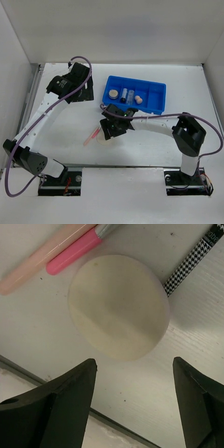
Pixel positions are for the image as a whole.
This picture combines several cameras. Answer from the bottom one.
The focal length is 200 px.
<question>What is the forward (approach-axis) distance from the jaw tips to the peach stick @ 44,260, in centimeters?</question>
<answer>Estimated 7 cm.</answer>
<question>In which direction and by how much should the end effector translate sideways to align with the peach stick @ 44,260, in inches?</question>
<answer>3 in to the left.</answer>
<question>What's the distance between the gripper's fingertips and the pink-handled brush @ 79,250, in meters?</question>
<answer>0.09 m.</answer>
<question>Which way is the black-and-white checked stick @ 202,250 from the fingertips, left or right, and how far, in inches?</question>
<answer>That's 2 in to the right.</answer>
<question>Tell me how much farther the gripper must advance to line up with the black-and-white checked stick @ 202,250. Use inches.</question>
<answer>Roughly 2 in.</answer>
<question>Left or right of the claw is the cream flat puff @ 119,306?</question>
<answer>The cream flat puff @ 119,306? left.</answer>
